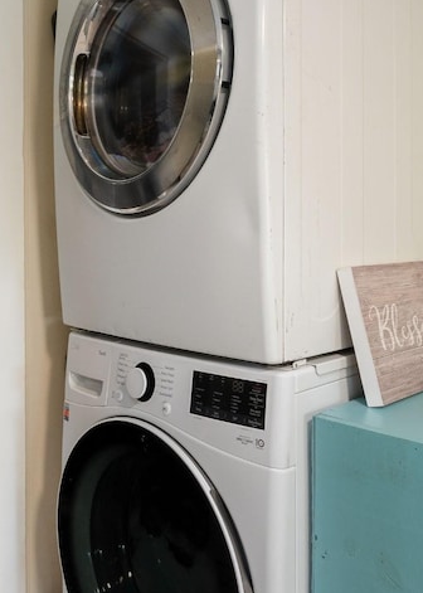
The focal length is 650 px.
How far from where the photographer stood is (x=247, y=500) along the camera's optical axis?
1162 mm

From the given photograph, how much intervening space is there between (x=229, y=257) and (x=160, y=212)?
202mm

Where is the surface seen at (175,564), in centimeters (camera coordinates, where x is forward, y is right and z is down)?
(137, -8, 56)

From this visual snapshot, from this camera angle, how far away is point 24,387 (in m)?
1.78

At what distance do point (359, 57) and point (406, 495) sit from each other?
83 cm

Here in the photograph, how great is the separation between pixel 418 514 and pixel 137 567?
697 millimetres

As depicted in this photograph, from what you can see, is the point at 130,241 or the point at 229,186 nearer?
the point at 229,186

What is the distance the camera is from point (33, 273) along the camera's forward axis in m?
1.80

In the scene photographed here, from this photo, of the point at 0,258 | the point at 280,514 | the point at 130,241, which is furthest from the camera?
the point at 0,258

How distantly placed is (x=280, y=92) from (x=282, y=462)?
2.10ft

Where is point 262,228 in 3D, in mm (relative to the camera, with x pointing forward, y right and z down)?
(1117, 87, -116)

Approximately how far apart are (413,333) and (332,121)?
46 centimetres

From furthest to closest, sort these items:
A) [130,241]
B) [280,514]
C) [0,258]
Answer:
[0,258], [130,241], [280,514]

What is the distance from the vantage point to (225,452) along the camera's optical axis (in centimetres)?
119

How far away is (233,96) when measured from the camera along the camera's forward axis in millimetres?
1134

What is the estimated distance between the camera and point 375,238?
4.48 ft

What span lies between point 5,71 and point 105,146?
47 cm

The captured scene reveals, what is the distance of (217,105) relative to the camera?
1.14 meters

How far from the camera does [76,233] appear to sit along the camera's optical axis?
153 cm

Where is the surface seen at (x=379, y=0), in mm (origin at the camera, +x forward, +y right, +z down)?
(1347, 347, -611)

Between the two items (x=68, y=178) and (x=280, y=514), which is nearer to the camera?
(x=280, y=514)

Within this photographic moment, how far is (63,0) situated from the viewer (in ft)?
5.10

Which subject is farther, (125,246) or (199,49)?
(125,246)
